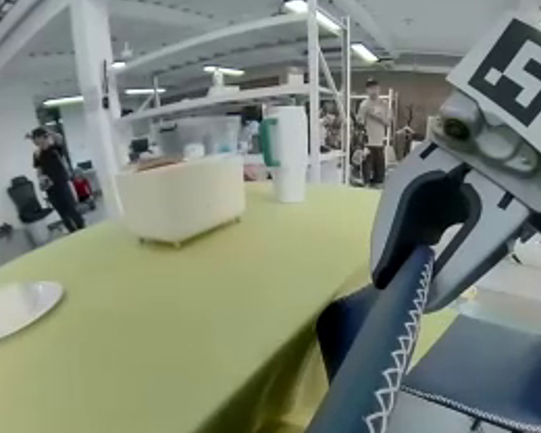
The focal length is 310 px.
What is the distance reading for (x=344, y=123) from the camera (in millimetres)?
2429

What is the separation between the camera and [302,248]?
49.9cm

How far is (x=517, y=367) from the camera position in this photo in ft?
1.920

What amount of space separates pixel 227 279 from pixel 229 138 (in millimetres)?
2403

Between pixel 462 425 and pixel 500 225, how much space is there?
47.37 inches

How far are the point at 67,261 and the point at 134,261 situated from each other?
16.5cm

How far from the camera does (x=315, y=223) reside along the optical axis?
0.630 m

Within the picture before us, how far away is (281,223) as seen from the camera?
2.095ft

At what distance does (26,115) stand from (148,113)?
174.08 inches

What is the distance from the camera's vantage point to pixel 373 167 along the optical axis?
531.7 cm

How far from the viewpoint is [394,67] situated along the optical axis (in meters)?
6.310

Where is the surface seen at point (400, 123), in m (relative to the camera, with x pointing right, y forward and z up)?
(2.676, 6.688, 2.069)

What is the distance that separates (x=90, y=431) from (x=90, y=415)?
0.72 inches

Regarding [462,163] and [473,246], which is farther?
[462,163]

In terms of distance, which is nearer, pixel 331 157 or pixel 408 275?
pixel 408 275

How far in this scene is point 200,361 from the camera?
0.822ft

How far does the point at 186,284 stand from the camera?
0.403 m

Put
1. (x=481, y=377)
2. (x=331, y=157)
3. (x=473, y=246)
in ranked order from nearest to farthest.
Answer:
(x=473, y=246) < (x=481, y=377) < (x=331, y=157)

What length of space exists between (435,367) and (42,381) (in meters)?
0.755

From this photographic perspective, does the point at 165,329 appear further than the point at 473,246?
Yes

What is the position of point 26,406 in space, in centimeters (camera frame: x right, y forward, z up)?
(-22.3, 20.3, -14.7)

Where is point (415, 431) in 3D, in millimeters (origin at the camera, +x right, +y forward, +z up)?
(541, 883, -746)

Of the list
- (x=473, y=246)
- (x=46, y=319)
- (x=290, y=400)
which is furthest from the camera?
(x=46, y=319)
